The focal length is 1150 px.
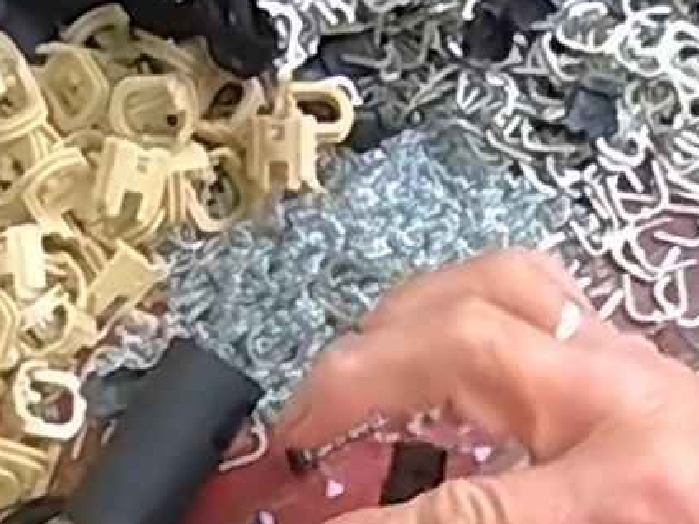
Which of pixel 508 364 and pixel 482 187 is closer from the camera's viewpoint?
pixel 508 364

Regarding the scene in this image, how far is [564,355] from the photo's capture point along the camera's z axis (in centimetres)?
22.9

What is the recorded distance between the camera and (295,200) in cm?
35.2

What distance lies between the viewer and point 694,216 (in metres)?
0.381

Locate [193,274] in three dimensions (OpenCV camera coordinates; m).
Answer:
(-0.049, 0.004, 0.358)

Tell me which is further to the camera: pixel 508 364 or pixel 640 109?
pixel 640 109

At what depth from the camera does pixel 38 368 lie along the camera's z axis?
330mm

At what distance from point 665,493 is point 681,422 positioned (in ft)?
0.061

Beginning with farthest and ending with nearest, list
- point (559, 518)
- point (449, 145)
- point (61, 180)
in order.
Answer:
point (449, 145)
point (61, 180)
point (559, 518)

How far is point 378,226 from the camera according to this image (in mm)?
348

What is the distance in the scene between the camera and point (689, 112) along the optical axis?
15.23 inches

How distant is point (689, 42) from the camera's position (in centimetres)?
39.0

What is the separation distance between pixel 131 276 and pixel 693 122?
0.188m

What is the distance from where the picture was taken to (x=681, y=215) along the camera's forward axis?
1.248 ft

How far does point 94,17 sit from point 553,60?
148 mm

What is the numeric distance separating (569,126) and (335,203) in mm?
79

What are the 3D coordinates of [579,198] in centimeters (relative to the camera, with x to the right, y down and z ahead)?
(7.2, -2.0, 37.5)

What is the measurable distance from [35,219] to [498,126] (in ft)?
0.486

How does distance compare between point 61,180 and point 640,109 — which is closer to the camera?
point 61,180

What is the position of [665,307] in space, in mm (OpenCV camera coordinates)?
(98, 15, 370)

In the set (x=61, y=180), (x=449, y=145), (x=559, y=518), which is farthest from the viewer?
(x=449, y=145)

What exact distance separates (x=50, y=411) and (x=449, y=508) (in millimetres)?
159

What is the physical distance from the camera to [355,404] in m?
0.227
